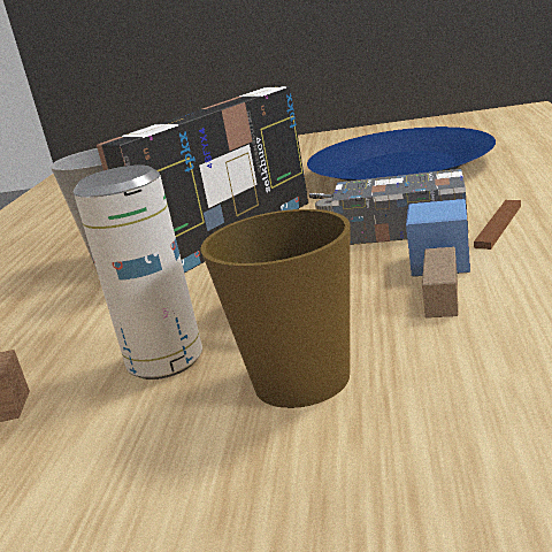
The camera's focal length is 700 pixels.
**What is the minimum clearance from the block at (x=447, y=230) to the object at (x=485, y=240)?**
0.2 inches

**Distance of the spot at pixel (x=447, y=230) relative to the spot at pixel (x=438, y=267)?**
1.8 inches

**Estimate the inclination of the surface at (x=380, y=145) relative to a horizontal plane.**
23 deg

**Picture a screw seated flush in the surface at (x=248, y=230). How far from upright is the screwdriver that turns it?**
82 deg

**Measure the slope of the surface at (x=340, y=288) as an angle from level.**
82 deg

